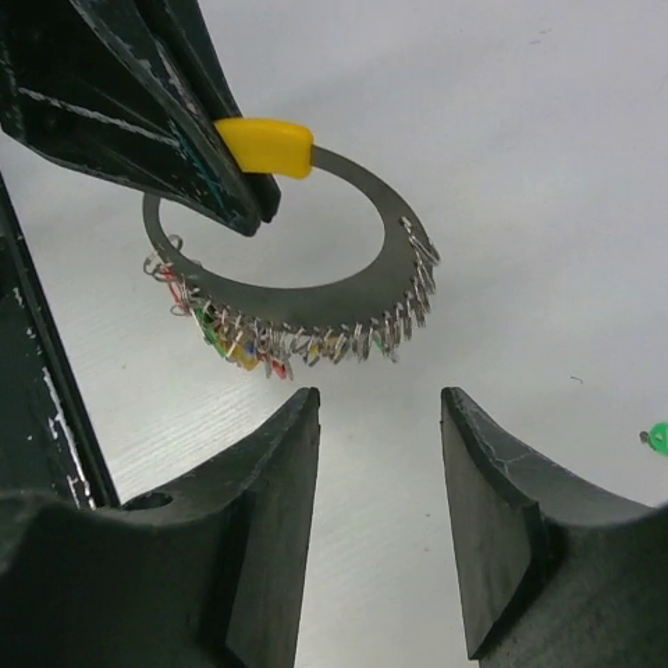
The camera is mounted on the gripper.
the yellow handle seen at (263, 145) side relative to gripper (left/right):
left
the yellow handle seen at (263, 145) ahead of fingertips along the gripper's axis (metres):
0.070
